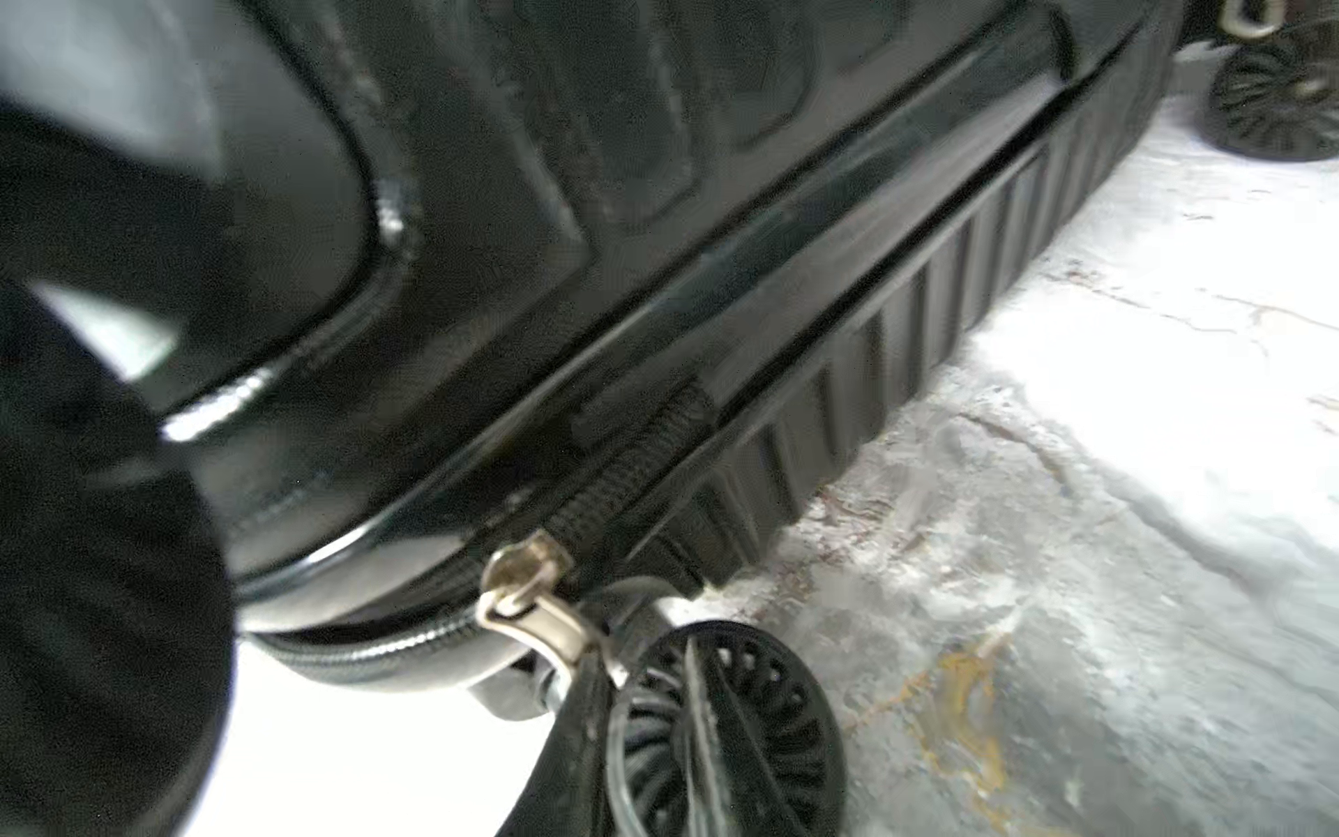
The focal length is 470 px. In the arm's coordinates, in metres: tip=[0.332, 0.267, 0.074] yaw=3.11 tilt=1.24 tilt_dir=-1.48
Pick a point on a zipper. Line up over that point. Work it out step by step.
Zipper: at (637, 465)
Spot straight below the gripper: (657, 681)
Offset right in the image ≈ 0.006 m (measured parallel to the ground, though from here the point appears left of the landing spot)
Offset up in the image ≈ 0.025 m
Image right, in the arm's axes = (cos(yaw), sin(yaw)) = (cos(3.11), sin(3.11)) = (-1.000, 0.032)
Image up, in the arm's axes = (-sin(yaw), cos(yaw)) = (-0.032, -1.000)
Move = offset right × image right + offset up × image up = 0.006 × (-1.000, 0.032) + 0.025 × (-0.032, -1.000) = (-0.007, -0.025) m
New position = tip + move = (0.332, 0.267) + (-0.007, -0.025) = (0.325, 0.242) m
Distance to move = √((-0.007)² + (-0.025)²) = 0.026 m
Lined up to begin with (within 0.02 m)? 0.026 ≥ 0.02, so no
